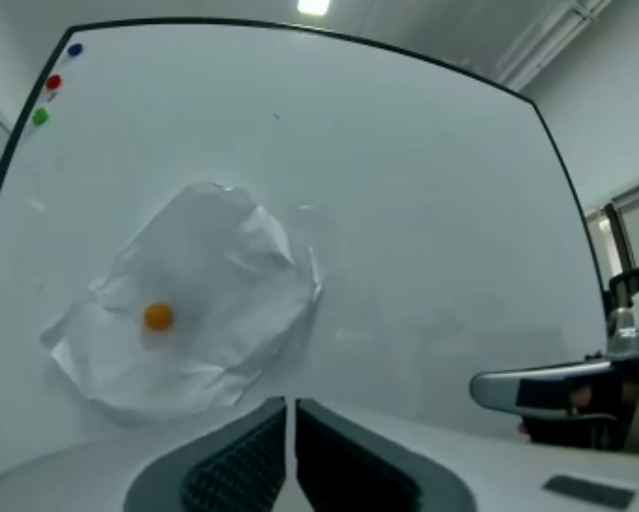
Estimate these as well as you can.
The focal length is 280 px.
Ranking the point at 135,335 and the point at 514,243 by distance from the camera, which comes out farther? Answer: point at 514,243
How far does the point at 535,238 lie from the point of view of this shot (centimeters)? Round it. Number only. Answer: 50
how far apart the point at 514,243 and the paper seen at 189,299
(Unit: centimeters) Round it. Number only. Answer: 54
Checking: how far is the paper seen at 189,299 from my camera right now (centimeters)? Round it. Number only. Answer: 29
